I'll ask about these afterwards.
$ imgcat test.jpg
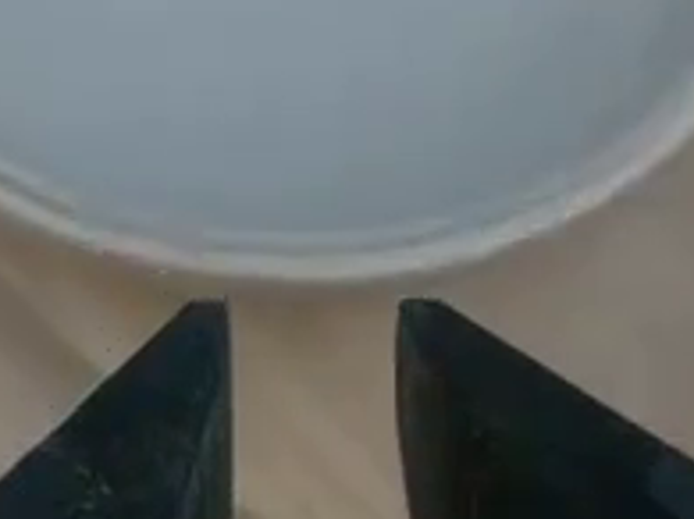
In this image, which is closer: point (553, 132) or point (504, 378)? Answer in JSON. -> {"answer": "point (504, 378)"}
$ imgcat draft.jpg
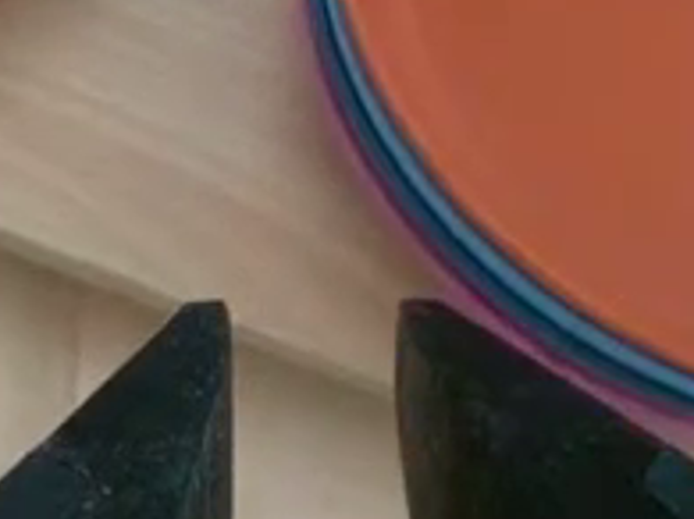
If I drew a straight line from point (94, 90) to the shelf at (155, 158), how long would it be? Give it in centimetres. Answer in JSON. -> {"answer_cm": 2.1}
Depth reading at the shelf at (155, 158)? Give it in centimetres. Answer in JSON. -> {"answer_cm": 25.1}
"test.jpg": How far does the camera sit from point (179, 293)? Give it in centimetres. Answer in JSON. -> {"answer_cm": 18.8}
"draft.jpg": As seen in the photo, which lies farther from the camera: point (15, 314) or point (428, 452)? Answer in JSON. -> {"answer": "point (15, 314)"}
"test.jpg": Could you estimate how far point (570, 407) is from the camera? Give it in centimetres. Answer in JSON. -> {"answer_cm": 8.4}
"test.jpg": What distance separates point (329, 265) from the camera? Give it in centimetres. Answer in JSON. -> {"answer_cm": 16.1}
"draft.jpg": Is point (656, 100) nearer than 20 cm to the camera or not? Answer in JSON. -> {"answer": false}
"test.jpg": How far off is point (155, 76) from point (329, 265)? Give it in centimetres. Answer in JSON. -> {"answer_cm": 4.2}
